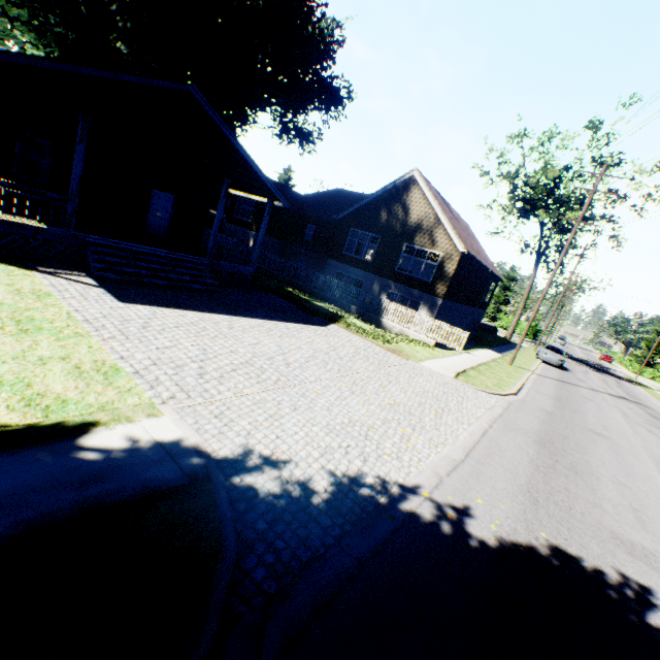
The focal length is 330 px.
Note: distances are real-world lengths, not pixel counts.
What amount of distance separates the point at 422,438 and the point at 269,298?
36.8 ft

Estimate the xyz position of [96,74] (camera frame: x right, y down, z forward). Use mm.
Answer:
(-6403, -6997, 9047)

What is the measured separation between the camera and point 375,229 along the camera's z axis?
25234 millimetres

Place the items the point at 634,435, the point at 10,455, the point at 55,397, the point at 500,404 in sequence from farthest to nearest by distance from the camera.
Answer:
the point at 634,435 → the point at 500,404 → the point at 55,397 → the point at 10,455

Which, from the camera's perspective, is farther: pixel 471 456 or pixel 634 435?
pixel 634 435

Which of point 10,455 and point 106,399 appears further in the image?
point 106,399

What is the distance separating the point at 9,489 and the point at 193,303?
856 centimetres

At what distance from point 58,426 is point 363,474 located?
4096mm

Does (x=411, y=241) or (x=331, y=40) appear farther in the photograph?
(x=331, y=40)

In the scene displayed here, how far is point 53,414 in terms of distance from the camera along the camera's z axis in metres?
4.26

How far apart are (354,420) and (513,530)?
308 cm

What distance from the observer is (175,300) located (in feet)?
35.4

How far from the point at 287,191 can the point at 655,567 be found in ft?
125

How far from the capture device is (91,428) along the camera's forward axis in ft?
13.5

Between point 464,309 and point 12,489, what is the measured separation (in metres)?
28.8

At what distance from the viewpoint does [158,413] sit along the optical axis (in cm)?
484

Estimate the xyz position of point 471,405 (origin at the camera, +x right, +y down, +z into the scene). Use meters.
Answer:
(4.40, 2.35, 10.23)

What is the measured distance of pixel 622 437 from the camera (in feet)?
41.7

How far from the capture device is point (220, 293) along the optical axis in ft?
45.4

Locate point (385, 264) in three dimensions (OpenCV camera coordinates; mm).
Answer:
(4141, -4914, 24766)

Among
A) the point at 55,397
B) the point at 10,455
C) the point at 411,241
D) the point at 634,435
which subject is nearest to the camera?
the point at 10,455

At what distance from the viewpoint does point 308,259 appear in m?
35.5

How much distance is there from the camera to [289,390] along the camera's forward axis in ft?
23.5
